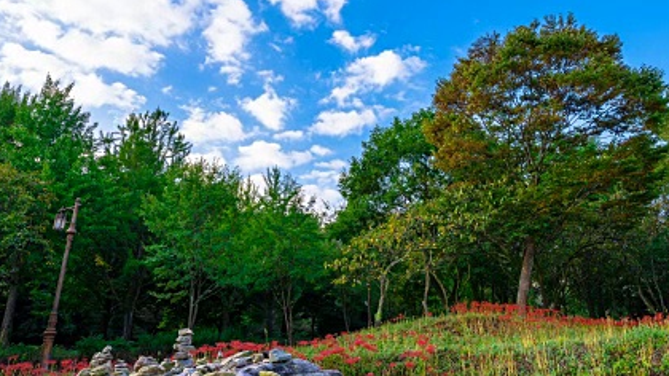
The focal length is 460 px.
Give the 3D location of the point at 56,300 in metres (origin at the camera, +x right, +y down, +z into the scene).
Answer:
(-6.86, 2.78, 12.04)

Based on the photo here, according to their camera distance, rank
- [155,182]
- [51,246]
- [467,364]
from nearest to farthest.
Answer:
[467,364]
[51,246]
[155,182]

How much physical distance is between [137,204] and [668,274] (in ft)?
72.1

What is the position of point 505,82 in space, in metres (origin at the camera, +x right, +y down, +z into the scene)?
(5.59, -3.44, 14.71)

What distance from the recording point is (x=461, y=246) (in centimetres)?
1704

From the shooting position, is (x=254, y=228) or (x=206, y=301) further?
(x=206, y=301)

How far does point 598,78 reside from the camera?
13.3m

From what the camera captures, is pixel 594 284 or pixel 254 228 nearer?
pixel 254 228

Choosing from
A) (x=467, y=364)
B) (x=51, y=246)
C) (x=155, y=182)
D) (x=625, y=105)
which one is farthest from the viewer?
(x=155, y=182)

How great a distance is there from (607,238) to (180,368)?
15.4 meters

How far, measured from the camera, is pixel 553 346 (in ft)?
27.7

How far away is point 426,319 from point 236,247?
688 centimetres

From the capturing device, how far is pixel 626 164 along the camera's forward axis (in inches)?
537

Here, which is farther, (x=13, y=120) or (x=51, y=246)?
(x=13, y=120)

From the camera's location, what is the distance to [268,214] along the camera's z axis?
17.3 m

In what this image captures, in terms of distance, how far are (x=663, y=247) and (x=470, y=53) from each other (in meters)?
10.7

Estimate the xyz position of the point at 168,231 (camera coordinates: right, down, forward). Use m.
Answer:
(-5.52, 1.46, 15.93)

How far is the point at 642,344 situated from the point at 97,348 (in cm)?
1617

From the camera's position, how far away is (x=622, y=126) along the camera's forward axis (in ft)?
47.0

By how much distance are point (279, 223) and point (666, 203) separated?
1444 cm

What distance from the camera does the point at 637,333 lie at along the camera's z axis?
821 centimetres

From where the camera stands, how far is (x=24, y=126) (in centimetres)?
1870

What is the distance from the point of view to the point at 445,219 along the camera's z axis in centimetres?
1538
